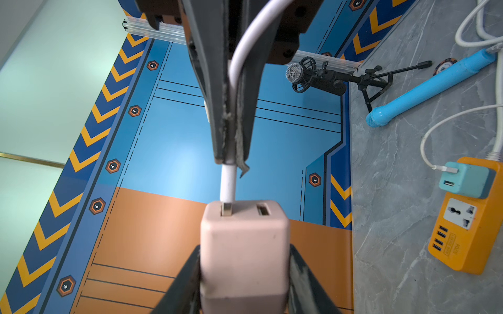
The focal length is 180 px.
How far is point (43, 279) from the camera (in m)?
0.47
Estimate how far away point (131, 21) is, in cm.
69.7
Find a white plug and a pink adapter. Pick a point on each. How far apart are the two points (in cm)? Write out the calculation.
White plug: pixel (227, 188), depth ~ 8.1 cm
Pink adapter: pixel (245, 244), depth ~ 7.3 cm
Difference in the image plane ~ 2.2 cm
Depth difference = 8.1 - 7.3 = 0.8 cm
Total distance = sqrt(difference in the image plane**2 + depth difference**2) = sqrt(2.2**2 + 0.8**2) = 2.3 cm
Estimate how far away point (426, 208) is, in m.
0.34
